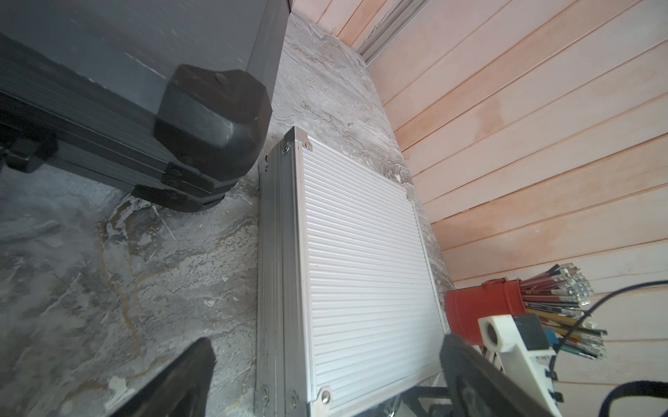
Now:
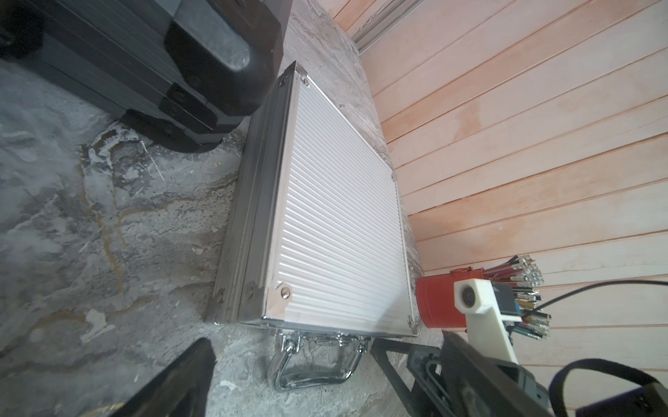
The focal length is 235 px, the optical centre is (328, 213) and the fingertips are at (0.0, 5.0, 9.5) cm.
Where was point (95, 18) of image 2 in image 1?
[94, 125]
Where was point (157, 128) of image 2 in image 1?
[163, 196]
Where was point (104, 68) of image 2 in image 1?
[110, 158]
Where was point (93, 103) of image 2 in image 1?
[107, 183]
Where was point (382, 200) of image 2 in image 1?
[401, 227]
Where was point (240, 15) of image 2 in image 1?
[220, 94]
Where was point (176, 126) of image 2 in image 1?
[179, 193]
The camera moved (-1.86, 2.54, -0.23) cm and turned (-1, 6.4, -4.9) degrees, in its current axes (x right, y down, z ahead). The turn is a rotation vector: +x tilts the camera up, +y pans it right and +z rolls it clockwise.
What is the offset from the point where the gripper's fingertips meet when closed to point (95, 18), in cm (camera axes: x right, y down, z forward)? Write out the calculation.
In image 1: (94, 125)
Lens distortion: small, but non-square pixels can throw off triangulation
Estimated depth ~ 9.4 cm
Right of the camera ~ -9.3 cm
Down from the camera ~ -7.3 cm
From the fingertips = (right, down, depth) - fingertips = (-9.3, -7.3, 9.4) - (0.0, 5.0, 9.5) = (-9.3, -12.3, -0.1) cm
Would closing now pinch that exact spot? no
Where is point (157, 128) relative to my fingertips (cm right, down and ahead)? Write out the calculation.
In image 1: (163, 196)
Lens distortion: small, but non-square pixels can throw off triangulation
Estimated depth ~ 14.0 cm
Right of the camera ~ -10.2 cm
Down from the camera ~ -4.8 cm
From the fingertips = (right, down, depth) - fingertips = (-10.2, -4.8, 14.0) - (0.0, 5.0, 9.5) = (-10.2, -9.8, 4.5) cm
Would closing now pinch that exact spot? no
